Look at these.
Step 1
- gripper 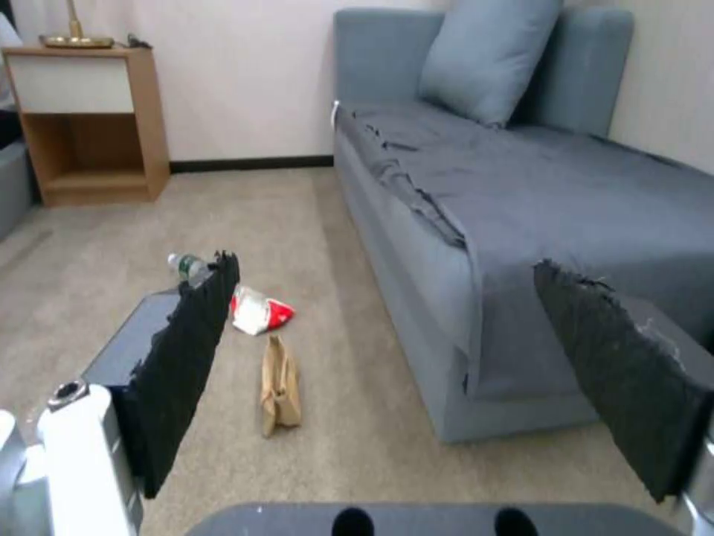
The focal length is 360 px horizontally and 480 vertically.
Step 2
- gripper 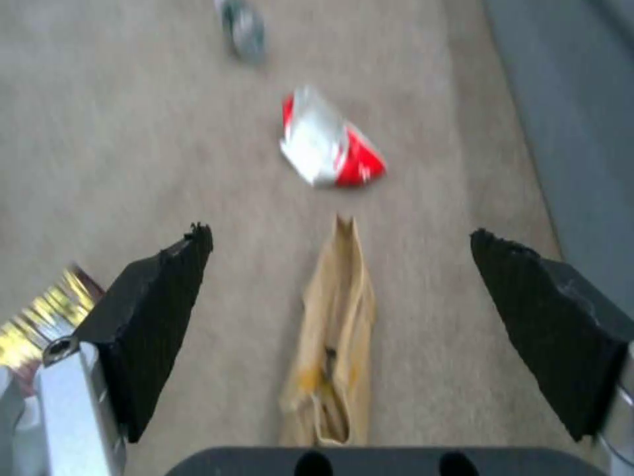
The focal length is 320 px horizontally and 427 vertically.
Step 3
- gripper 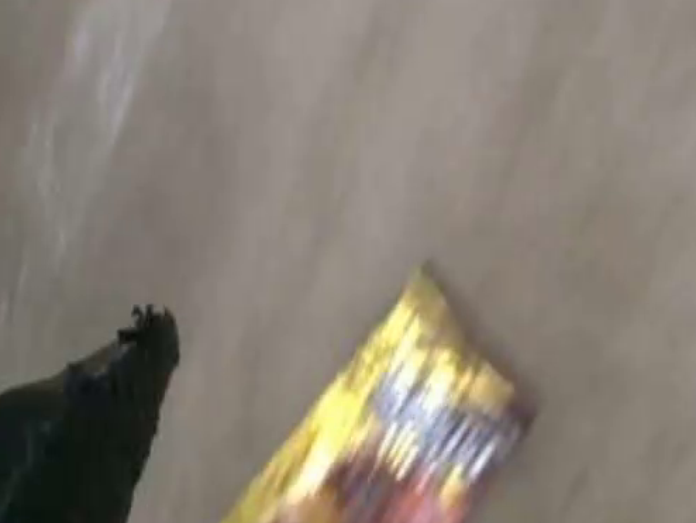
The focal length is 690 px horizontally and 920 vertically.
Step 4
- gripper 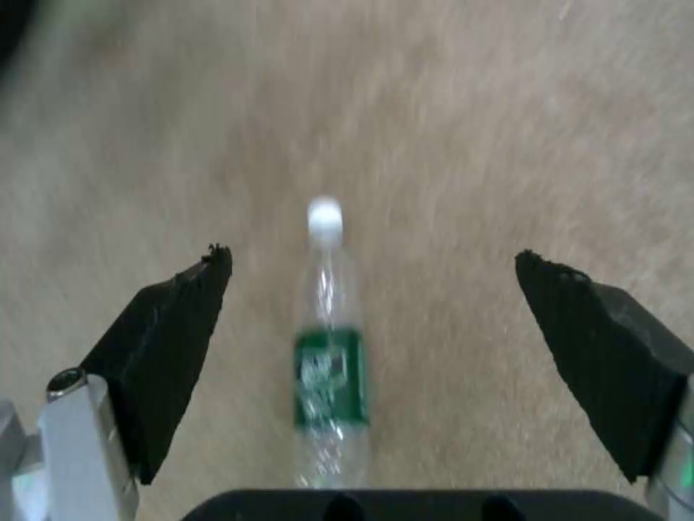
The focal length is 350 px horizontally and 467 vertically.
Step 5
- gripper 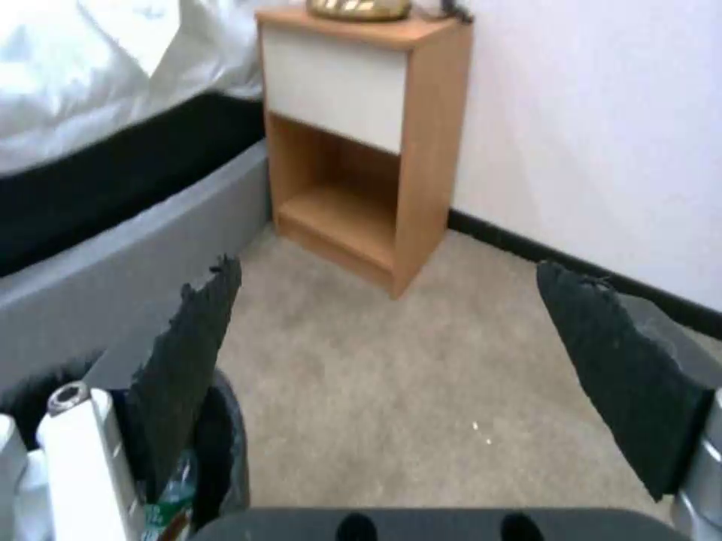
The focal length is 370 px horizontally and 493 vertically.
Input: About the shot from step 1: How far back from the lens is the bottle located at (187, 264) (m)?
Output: 1.02 m.
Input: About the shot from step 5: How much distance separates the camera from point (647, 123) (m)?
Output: 0.76 m.
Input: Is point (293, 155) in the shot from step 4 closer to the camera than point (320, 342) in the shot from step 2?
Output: No.
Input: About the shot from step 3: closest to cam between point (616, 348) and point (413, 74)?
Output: Point (616, 348).
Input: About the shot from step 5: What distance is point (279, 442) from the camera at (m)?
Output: 0.63 m.
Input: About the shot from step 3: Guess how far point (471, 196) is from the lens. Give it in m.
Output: 0.36 m.
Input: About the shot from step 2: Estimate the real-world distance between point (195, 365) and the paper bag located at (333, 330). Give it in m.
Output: 0.13 m.
